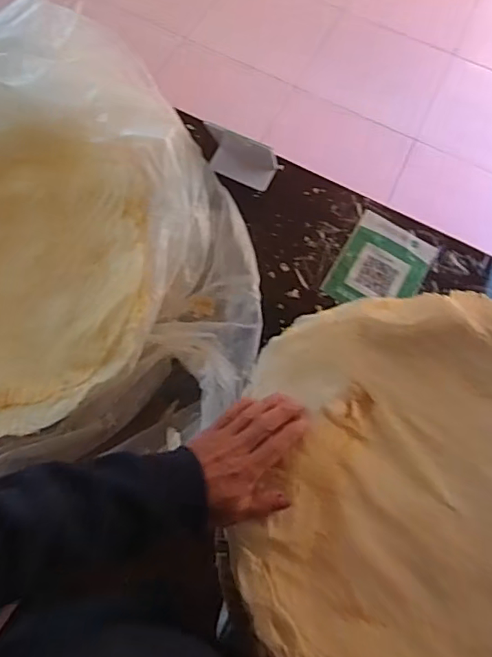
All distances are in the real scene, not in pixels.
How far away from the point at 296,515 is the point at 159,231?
39.4cm

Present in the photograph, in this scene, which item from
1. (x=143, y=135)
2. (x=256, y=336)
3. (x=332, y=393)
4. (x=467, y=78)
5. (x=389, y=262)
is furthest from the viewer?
(x=467, y=78)

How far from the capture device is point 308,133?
6.075ft

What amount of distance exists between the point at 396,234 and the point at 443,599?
51.1 centimetres

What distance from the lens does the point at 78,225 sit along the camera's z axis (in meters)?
0.773

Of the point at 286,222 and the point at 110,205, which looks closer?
the point at 110,205

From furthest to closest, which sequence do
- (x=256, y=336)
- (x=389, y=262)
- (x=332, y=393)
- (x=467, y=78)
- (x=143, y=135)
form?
1. (x=467, y=78)
2. (x=389, y=262)
3. (x=256, y=336)
4. (x=143, y=135)
5. (x=332, y=393)

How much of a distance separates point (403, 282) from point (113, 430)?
49.9 centimetres

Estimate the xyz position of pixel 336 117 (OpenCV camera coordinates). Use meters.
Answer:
(0.345, -0.795, 1.832)

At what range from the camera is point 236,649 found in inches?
24.81

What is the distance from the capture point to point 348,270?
84.7 cm

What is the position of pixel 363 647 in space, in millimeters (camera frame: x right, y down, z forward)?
(106, 280, 558)

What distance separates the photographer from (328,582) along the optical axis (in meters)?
0.567

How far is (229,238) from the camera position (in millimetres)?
798

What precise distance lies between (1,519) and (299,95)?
174.7 centimetres

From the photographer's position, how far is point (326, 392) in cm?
60.4

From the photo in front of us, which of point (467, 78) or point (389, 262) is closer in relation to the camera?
point (389, 262)

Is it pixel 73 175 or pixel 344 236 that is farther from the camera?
pixel 344 236

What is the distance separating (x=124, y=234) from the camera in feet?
2.526

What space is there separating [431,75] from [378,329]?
1.610 meters

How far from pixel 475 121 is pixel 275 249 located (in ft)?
4.641

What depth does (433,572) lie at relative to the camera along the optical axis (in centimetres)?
58.7

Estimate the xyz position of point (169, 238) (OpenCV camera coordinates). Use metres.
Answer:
(-0.112, -0.134, 0.738)
